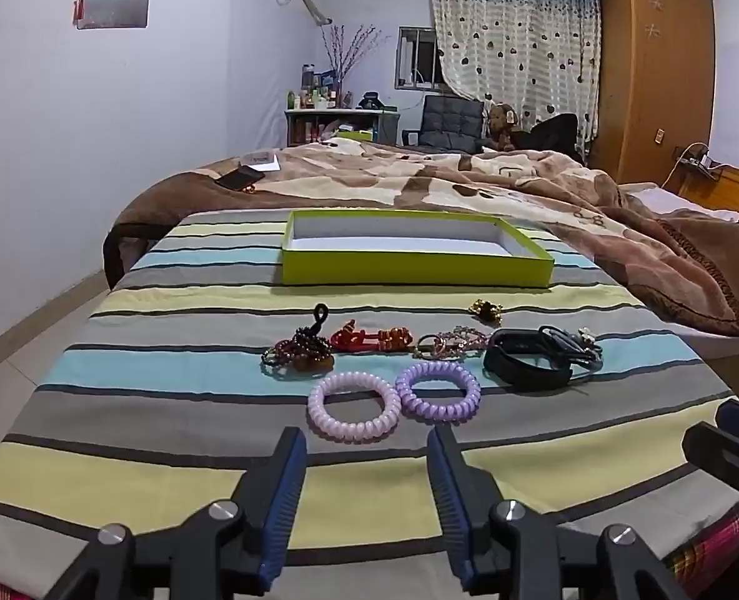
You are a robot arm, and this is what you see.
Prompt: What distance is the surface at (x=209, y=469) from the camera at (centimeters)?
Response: Approximately 16.6 centimeters

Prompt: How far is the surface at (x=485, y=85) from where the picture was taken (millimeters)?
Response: Approximately 2423 millimeters

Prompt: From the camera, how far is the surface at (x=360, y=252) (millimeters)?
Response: Approximately 348 millimeters

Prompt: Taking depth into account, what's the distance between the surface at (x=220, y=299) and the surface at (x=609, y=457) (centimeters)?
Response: Approximately 32.3 centimeters

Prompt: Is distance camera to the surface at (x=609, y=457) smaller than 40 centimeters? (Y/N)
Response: Y

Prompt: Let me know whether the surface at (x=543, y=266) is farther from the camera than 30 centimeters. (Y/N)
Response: Y

